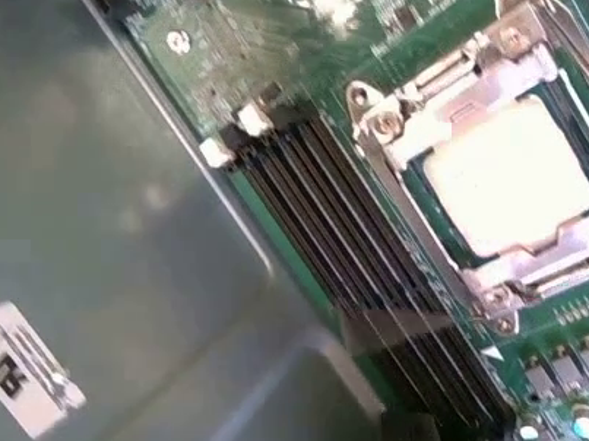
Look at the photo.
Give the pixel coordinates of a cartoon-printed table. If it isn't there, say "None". None
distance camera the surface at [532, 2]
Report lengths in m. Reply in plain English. The distance between the lens and the surface at [532, 2] is 0.159 meters.
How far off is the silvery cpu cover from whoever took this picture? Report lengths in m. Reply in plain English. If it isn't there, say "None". The distance between the lens and the silvery cpu cover is 0.186 meters.
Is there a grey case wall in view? yes
